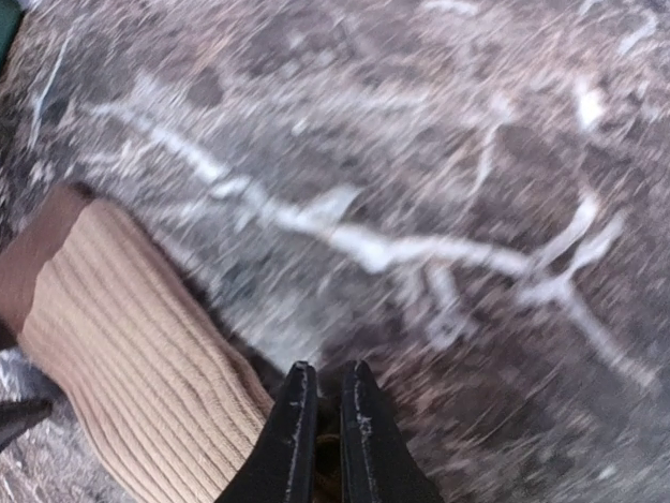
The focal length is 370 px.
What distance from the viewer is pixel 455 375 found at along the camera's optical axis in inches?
3.34

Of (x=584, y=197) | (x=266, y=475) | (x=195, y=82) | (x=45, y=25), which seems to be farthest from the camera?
(x=45, y=25)

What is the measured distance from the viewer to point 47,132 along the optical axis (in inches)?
5.37

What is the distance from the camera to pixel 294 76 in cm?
9.8

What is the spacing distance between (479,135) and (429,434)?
0.254 feet

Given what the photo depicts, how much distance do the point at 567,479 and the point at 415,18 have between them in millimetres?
136

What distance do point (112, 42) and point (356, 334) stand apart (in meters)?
0.158

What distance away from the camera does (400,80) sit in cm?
9.0

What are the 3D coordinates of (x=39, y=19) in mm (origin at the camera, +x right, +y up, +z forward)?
(-194, 155, 153)

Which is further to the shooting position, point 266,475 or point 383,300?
point 383,300

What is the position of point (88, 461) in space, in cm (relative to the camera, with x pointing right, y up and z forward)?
(-11.5, -9.9, 12.6)

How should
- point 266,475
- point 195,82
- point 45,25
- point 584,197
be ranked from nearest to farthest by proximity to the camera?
point 266,475
point 584,197
point 195,82
point 45,25

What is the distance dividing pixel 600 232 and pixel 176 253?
121 mm

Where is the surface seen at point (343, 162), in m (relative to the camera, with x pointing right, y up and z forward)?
(0.002, 0.023, 0.094)

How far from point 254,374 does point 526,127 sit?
100 mm

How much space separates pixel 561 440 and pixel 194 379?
10.7 cm

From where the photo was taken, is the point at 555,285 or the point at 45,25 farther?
the point at 45,25

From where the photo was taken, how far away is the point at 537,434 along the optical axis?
78mm

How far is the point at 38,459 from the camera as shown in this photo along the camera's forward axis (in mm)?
143

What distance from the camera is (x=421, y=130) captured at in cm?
8.8

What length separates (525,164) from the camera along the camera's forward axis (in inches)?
3.18

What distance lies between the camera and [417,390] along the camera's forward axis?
3.44 inches

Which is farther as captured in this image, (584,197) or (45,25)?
(45,25)
